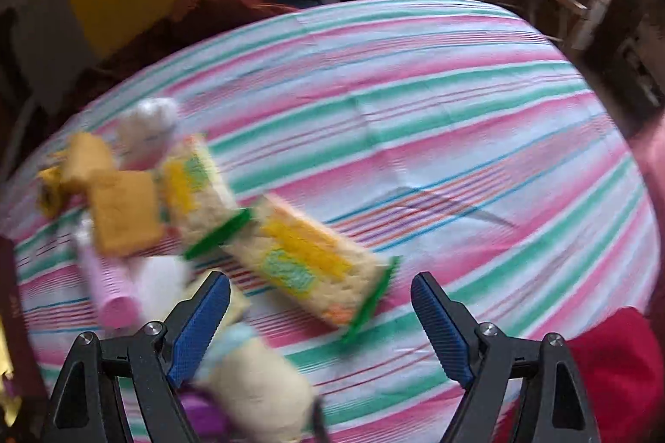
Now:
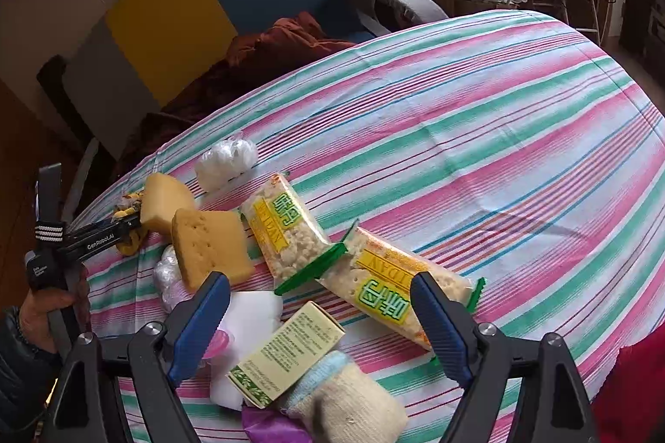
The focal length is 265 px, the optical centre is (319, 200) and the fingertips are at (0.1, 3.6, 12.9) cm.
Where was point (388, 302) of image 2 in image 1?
[295, 274]
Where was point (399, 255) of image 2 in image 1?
[307, 226]
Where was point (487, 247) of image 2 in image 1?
[405, 225]
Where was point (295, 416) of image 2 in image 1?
[203, 391]
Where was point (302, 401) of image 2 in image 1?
[208, 375]
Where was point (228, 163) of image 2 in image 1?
[146, 122]
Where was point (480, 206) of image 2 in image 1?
[401, 181]
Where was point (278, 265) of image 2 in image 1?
[184, 229]
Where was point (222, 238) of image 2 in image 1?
[135, 200]
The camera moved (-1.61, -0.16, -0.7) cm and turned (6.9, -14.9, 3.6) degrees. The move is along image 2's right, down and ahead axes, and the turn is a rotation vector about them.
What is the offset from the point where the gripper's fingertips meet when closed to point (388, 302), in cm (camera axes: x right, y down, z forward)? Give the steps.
Match in image 1: (295, 274)
Lens distortion: too large to triangulate
Estimated depth ≈ 15.3 cm
Right of the camera ≈ 4.3 cm
Down from the camera ≈ 6.4 cm
From the fingertips = (right, down, depth) - fingertips = (4.3, 6.4, 15.3) - (0.1, 3.6, 12.9) = (4.2, 2.8, 2.4) cm
Between the fingers? no
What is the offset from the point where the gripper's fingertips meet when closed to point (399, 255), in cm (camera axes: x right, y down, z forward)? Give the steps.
Match in image 1: (307, 226)
Lens distortion: too large to triangulate
Estimated depth ≈ 16.7 cm
Right of the camera ≈ 5.3 cm
Down from the camera ≈ 3.7 cm
From the fingertips = (right, down, depth) - fingertips = (5.3, 3.7, 16.7) - (0.1, 3.6, 12.9) = (5.2, 0.1, 3.8) cm
Between the fingers? no
